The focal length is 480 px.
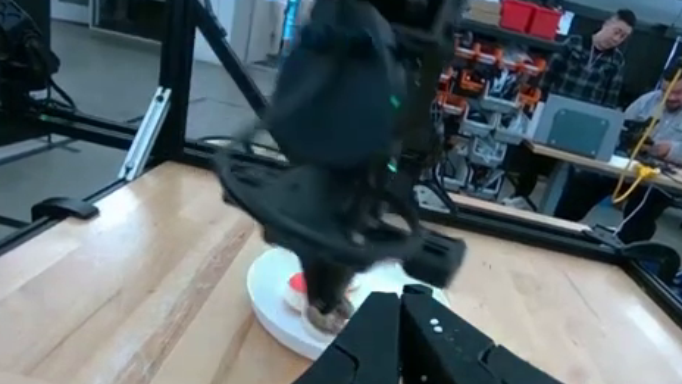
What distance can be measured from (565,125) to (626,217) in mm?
523

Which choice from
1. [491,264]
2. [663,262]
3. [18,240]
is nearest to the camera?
[18,240]

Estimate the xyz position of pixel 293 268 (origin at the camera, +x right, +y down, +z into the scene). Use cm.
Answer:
(-4.6, 7.4, 46.0)

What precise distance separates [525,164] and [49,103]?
190.1cm

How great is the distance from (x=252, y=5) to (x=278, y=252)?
4498 mm

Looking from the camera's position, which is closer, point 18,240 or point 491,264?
point 18,240

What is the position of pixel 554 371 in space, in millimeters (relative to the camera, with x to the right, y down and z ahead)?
(193, 162, 416)

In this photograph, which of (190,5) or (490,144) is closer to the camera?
(190,5)

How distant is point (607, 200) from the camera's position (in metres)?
2.15

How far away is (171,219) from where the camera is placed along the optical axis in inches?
21.50

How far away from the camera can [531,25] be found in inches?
77.46

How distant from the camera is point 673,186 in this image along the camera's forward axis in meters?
1.91

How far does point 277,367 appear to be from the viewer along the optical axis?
35.0cm

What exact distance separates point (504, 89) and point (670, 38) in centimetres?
224.0

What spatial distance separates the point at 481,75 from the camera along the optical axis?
6.645ft

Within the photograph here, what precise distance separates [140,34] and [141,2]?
0.28 metres

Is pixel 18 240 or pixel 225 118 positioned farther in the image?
pixel 225 118

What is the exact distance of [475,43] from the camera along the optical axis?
78.86 inches

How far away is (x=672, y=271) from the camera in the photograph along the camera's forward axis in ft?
2.23

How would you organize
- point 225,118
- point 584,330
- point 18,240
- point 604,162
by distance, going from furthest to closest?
point 225,118 → point 604,162 → point 584,330 → point 18,240

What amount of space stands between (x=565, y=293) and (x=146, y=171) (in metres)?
0.58

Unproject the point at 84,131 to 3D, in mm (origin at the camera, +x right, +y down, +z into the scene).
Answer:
(-393, -92, 744)

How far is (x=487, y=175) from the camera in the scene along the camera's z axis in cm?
211.9
